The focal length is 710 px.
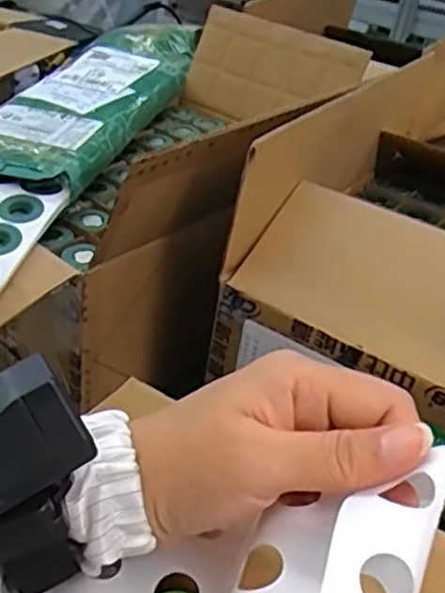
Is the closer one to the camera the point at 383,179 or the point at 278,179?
the point at 278,179

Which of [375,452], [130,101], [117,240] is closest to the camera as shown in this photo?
[375,452]

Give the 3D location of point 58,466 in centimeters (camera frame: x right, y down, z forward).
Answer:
(-4.9, 5.1, 21.0)

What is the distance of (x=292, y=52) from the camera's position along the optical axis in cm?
67.1

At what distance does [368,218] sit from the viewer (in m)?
0.454

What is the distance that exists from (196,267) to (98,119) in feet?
0.500

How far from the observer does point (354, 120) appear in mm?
532

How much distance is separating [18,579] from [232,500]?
7.8 cm

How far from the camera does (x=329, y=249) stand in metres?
0.453

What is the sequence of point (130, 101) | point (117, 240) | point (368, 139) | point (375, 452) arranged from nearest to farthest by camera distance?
point (375, 452) → point (117, 240) → point (368, 139) → point (130, 101)

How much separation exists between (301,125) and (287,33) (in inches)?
10.07

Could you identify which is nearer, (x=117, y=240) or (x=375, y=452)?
(x=375, y=452)

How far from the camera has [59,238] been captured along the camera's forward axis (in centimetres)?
49.2

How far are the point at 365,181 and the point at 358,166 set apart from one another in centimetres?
4.1

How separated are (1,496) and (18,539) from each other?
0.061 feet

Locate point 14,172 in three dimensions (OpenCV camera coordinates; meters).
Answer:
(-0.150, -0.089, 0.498)

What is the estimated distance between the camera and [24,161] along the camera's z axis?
0.509 m

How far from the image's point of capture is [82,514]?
9.11 inches

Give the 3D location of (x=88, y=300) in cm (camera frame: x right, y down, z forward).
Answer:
(-9.0, 0.3, 46.8)

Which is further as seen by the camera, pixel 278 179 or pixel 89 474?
pixel 278 179

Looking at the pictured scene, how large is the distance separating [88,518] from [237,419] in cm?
6.1

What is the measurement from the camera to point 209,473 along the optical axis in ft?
0.750

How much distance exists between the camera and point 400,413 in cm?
24.5
